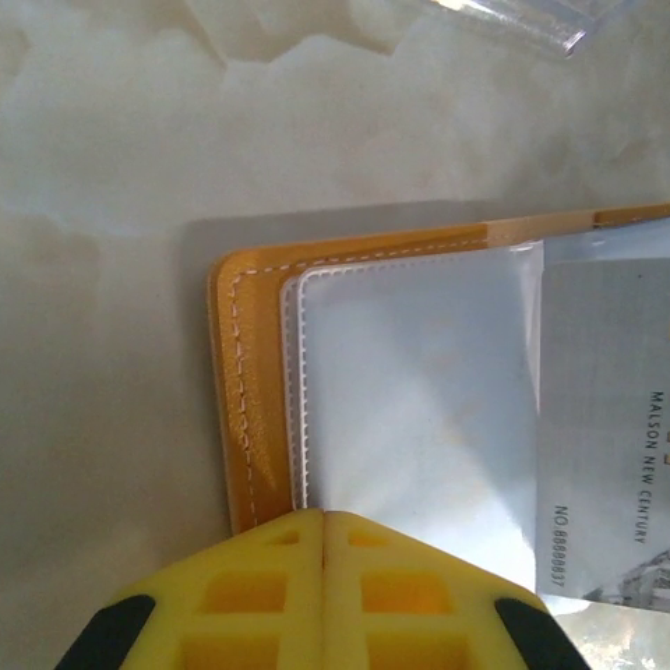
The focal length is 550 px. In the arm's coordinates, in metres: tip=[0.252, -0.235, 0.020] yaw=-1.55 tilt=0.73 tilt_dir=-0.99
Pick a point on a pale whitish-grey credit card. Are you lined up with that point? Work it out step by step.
Pale whitish-grey credit card: at (658, 370)
Going straight down, the gripper lands at: (300, 526)
Offset right in the picture ≈ 0.061 m
Offset up in the picture ≈ 0.028 m
Picture right, in the arm's axes = (cos(yaw), sin(yaw)) = (cos(-1.55), sin(-1.55)) = (0.021, -1.000)
Picture up, in the arm's axes = (-sin(yaw), cos(yaw)) = (1.000, 0.021)
Move = offset right × picture right + offset up × picture up = 0.061 × (0.021, -1.000) + 0.028 × (1.000, 0.021) = (0.029, -0.060) m
Target = tip + move = (0.252, -0.235) + (0.029, -0.060) = (0.281, -0.295) m
Length of the move = √(0.029² + (-0.060)²) = 0.067 m
Lined up (within 0.02 m)? 0.067 ≥ 0.02, so no
